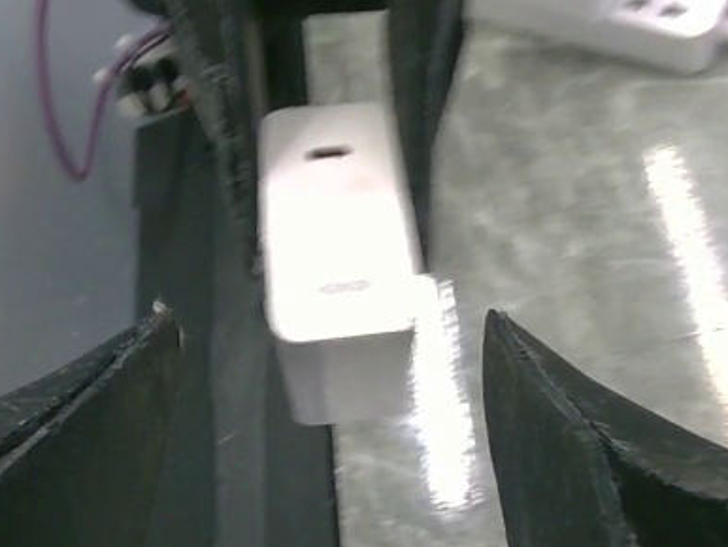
Pixel <112, 325>: less than 0.7 m from camera? Yes or no?
Yes.
Which one's nearer, pixel <645, 329> or pixel <332, 33>? Tell me briefly.
Pixel <645, 329> is in front.
What is the distance between the camera and the white power strip seen at <676, 8>? Tell me briefly.
About 0.37 m from the camera.
ok so pixel <368, 546> and pixel <49, 0>, which one is further away from the camera in this shot
Tell me briefly.
It's pixel <49, 0>.
I'd like the distance from the camera to pixel <361, 451>. Tell me briefly.
About 0.37 m.
Pixel <623, 278> is how far from the camera? Tell me briefly.
Looks like 0.36 m.
